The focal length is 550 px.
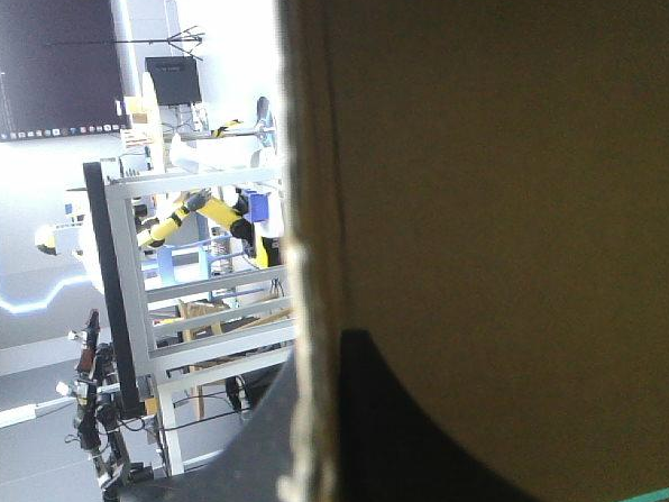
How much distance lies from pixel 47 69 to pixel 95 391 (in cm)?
311.4

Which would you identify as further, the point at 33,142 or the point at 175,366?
the point at 33,142

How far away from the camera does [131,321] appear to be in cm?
157.8

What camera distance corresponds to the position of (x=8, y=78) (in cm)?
406.2

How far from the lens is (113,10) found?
431.5 centimetres

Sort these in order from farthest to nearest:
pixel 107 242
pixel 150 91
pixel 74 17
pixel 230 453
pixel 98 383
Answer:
pixel 74 17 > pixel 150 91 > pixel 98 383 > pixel 107 242 > pixel 230 453

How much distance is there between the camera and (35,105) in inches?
163.64

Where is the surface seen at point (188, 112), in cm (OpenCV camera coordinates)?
(-124.6, -117.8, 467.7)

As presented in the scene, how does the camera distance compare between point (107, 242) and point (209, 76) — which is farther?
point (209, 76)

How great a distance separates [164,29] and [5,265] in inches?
88.27

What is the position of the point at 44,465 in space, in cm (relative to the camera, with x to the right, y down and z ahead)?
(-171.7, 126.8, 336.3)

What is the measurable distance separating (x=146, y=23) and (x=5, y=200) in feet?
5.795

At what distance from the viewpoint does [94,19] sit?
13.825 feet

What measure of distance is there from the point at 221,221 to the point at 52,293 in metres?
1.980

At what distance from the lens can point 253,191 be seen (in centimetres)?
231.2

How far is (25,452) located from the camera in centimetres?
346.3

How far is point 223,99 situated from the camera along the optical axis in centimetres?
403.6

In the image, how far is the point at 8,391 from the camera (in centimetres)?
419.0

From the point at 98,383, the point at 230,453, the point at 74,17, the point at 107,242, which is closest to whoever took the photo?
the point at 230,453

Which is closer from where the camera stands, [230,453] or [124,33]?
[230,453]

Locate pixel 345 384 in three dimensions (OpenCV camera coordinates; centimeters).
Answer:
(0.2, 2.3, 9.9)

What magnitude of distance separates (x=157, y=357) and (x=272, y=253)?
1.559m

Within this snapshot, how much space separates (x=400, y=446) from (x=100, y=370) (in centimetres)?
220.3
